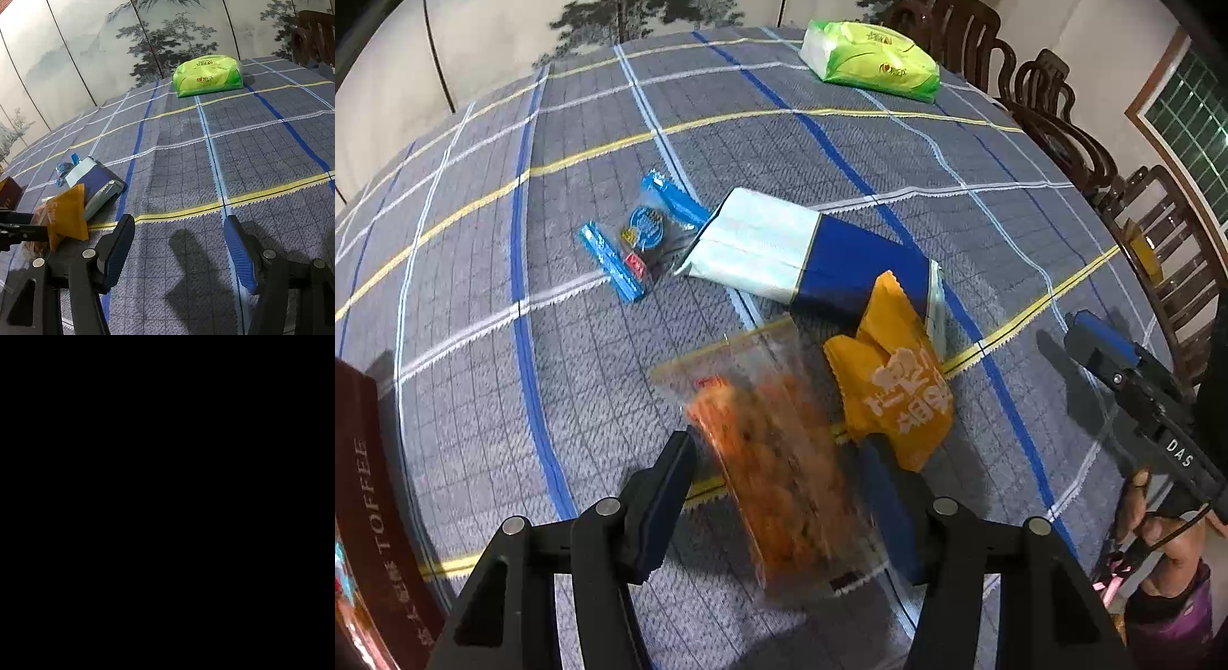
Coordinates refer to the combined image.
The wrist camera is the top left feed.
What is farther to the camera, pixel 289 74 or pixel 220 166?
pixel 289 74

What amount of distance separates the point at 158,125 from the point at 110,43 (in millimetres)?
916

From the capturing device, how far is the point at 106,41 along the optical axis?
83.7 centimetres

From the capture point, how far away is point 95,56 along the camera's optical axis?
2.951 feet

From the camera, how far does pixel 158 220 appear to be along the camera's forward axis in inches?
6.26

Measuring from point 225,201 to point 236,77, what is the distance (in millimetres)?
256

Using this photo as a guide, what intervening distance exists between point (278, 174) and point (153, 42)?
102.0 centimetres

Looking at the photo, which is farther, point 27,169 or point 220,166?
point 27,169

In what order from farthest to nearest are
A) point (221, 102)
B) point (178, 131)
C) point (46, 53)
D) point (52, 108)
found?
point (52, 108) > point (46, 53) > point (221, 102) > point (178, 131)

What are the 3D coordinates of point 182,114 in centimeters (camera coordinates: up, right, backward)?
(8.8, 2.4, -29.7)

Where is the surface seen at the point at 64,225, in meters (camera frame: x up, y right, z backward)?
(-0.063, -0.114, -0.170)

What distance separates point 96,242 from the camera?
6.43 inches

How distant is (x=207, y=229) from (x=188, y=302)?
6.0 centimetres

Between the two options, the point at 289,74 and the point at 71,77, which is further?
the point at 71,77

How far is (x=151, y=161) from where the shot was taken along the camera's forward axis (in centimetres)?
22.9

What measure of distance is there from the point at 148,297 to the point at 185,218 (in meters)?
0.074

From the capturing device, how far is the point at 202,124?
0.253m

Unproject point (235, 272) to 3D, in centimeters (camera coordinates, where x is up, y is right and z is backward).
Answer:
(-7.1, 4.5, -10.3)

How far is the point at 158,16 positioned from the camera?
0.744 meters

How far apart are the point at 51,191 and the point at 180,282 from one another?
0.275m

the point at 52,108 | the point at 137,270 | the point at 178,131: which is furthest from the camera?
the point at 52,108

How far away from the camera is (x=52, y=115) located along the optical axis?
3.835 feet

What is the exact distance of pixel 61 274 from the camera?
6.1 centimetres
